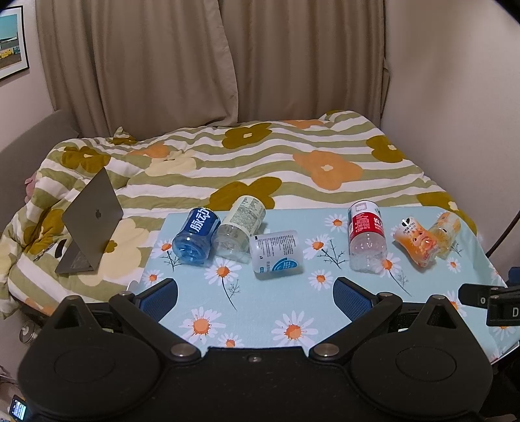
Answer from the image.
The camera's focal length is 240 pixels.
Would it be correct to say the open laptop sits farther from the lens than the blue cup located at (196, 234)?
A) yes
B) no
-> A
Suppose a calibration error shifted a marker from the blue cup located at (196, 234) to the open laptop. In which direction is the shift, right or left?
A) right
B) left
-> B
Assuming the pale green-label cup located at (241, 227) and the open laptop were identical in real size, which would cover fewer pixels, the open laptop or the pale green-label cup located at (241, 227)?
A) the pale green-label cup
B) the open laptop
-> B
